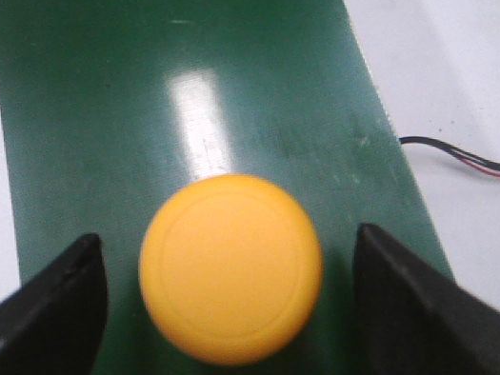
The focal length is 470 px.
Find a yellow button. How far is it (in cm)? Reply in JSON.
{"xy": [231, 253], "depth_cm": 10.3}
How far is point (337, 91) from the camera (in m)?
0.187
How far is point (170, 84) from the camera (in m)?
0.191
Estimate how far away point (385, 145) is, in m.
0.179
